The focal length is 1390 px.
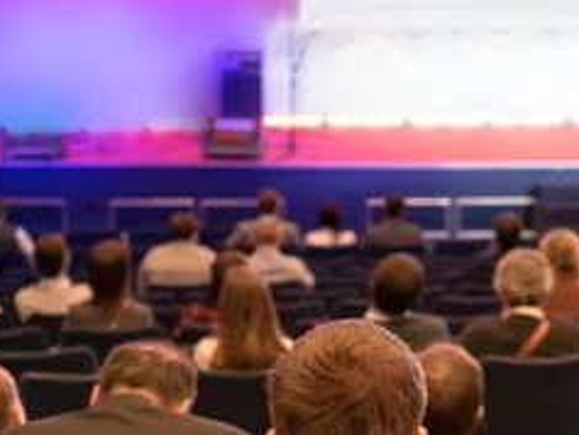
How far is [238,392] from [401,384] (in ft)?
9.79

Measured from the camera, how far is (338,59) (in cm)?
1457

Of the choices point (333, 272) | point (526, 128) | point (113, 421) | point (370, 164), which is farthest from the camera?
point (526, 128)

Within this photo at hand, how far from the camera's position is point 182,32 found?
14.6m

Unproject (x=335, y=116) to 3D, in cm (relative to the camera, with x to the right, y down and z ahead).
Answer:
(49, -106, 1465)

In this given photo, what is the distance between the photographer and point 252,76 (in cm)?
1356

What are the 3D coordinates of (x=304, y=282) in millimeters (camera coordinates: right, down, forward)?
(86, 374, 8059)

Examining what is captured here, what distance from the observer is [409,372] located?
1.96 meters

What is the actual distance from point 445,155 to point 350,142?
52.1 inches

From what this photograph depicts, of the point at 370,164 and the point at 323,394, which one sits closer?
the point at 323,394

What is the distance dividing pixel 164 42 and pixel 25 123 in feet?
5.39

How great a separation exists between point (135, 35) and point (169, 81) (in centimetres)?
58

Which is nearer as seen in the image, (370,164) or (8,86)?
(370,164)

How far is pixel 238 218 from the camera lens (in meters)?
12.3

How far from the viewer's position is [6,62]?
14.5m

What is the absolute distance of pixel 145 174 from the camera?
12.5 meters

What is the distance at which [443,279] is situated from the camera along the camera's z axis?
28.2 ft

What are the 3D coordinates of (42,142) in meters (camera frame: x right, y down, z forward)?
(-2.24, -0.67, 13.06)

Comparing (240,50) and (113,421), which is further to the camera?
(240,50)

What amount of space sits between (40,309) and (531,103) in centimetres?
838

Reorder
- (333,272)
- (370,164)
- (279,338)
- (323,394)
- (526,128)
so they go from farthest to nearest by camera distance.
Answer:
(526,128) → (370,164) → (333,272) → (279,338) → (323,394)

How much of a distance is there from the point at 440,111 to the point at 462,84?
0.36m

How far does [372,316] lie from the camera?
224 inches
